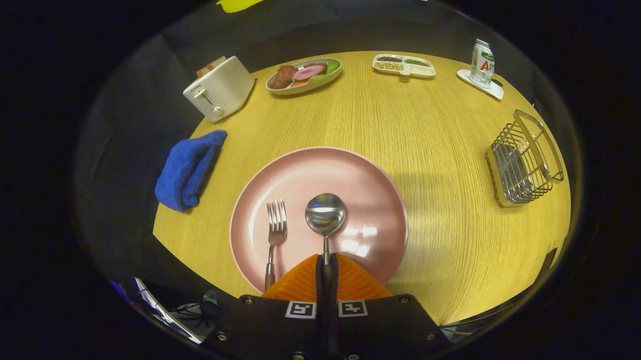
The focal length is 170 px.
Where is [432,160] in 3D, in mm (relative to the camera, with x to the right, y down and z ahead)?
(142, -30, 187)

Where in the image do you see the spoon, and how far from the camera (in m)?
(325, 215), 0.166 m

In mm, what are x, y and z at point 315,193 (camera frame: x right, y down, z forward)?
(-6, 19, 201)

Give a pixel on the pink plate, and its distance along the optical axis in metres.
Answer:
[304,170], 0.215 metres

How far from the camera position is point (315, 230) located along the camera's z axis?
16.6 centimetres

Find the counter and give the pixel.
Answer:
(440, 129)

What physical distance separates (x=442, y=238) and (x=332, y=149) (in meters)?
0.168

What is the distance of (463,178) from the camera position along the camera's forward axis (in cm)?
16.3

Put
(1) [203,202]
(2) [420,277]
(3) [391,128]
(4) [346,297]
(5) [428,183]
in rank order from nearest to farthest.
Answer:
(4) [346,297]
(2) [420,277]
(5) [428,183]
(3) [391,128]
(1) [203,202]

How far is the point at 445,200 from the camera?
6.30 inches

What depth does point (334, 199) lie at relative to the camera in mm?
176

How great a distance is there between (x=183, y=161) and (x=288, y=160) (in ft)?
0.705

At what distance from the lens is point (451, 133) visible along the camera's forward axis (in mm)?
197

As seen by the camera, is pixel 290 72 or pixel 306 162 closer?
pixel 306 162

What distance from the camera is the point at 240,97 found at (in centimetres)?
36.4

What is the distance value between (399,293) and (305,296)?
11.9 centimetres

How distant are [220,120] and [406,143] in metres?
0.455

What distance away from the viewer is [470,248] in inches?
4.82

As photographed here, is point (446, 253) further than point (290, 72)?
No

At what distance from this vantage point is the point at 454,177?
168 mm
